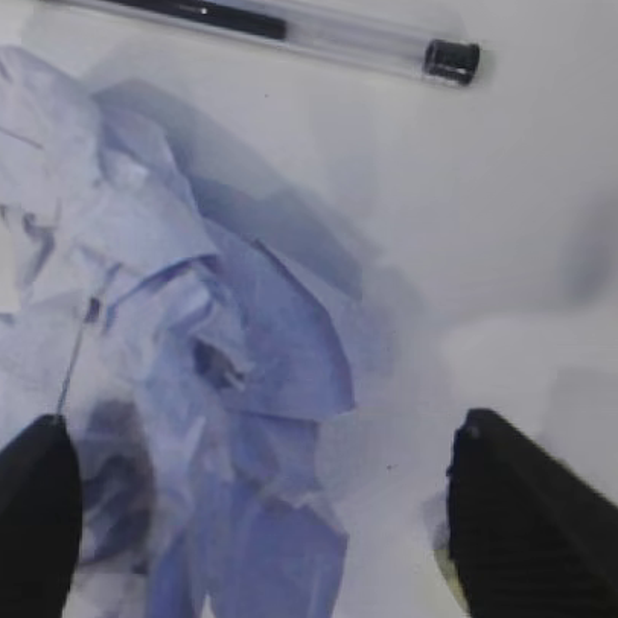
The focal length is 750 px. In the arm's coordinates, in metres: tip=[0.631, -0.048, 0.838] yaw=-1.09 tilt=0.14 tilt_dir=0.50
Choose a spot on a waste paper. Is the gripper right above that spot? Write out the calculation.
Waste paper: pixel (168, 396)
Where the gripper would land: (260, 412)
Error right in the image ≈ -0.013 m
Error up in the image ≈ 0.015 m
Image right, in the arm's axes = (cos(yaw), sin(yaw)) = (cos(-1.09), sin(-1.09)) = (0.462, -0.887)
Image up, in the arm's axes = (-sin(yaw), cos(yaw)) = (0.887, 0.462)
Move = error right × image right + error up × image up = -0.013 × (0.462, -0.887) + 0.015 × (0.887, 0.462) = (0.007, 0.018) m
New position = tip + move = (0.631, -0.048) + (0.007, 0.018) = (0.638, -0.030) m
Distance to move = √(0.007² + 0.018²) = 0.019 m
Lined up (within 0.02 m)? 0.019 < 0.02, so yes
